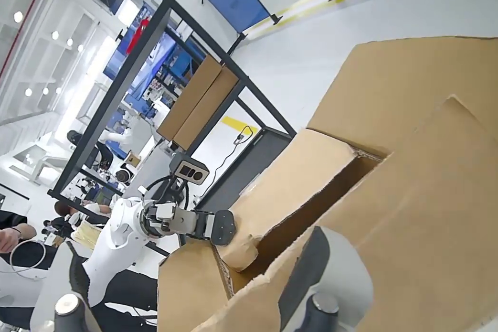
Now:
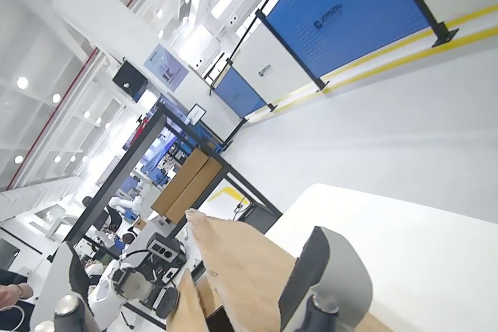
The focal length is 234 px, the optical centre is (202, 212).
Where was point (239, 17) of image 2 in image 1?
out of view
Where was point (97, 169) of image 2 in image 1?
[74, 101]
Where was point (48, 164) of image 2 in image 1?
[19, 99]
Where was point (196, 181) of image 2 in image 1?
[208, 99]
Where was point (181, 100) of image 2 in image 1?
hidden
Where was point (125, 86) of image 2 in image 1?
out of view
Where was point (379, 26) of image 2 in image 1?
out of view
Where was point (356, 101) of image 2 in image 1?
[374, 12]
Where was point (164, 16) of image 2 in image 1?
out of view
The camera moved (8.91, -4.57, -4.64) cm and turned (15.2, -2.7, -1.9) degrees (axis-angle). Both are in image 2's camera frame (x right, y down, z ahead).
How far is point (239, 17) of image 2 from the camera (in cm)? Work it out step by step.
In image 1: out of view, so can't triangulate
Depth: about 534.6 cm
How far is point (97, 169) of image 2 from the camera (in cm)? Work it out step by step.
In image 1: (74, 101)
Lens distortion: small
Without the rotation = (74, 101) rotated by (-15.2, 2.7, 1.9) degrees = (100, 168)
Disparity in x = 100 - 97 = 3 px, too small to triangulate
Depth: about 508.2 cm
